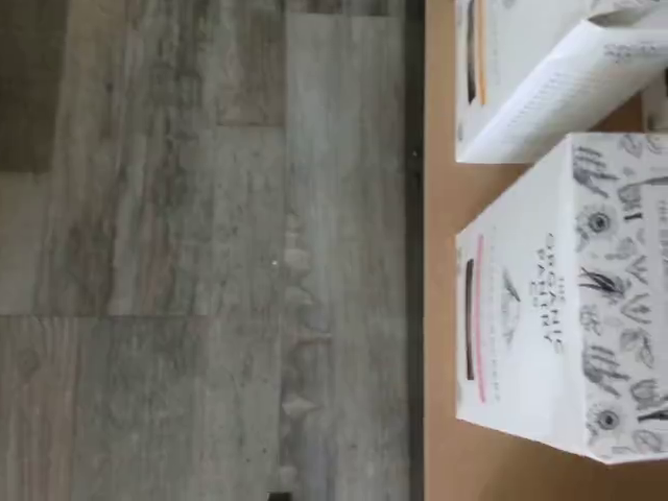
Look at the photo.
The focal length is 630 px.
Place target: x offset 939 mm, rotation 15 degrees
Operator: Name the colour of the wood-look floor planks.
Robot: The floor planks are mostly greyish brown.
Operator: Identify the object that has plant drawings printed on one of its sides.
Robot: It is a box labelled The Organic Pantry Co.
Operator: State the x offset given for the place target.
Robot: The x offset for the place target is 939 mm.
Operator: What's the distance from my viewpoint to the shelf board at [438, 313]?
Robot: The shelf board at [438, 313] lies at roughly 411 mm from the camera.
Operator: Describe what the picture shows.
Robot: Printed cartons sit on a brown surface at the right, beside a floor of wood-look planks seen from above.
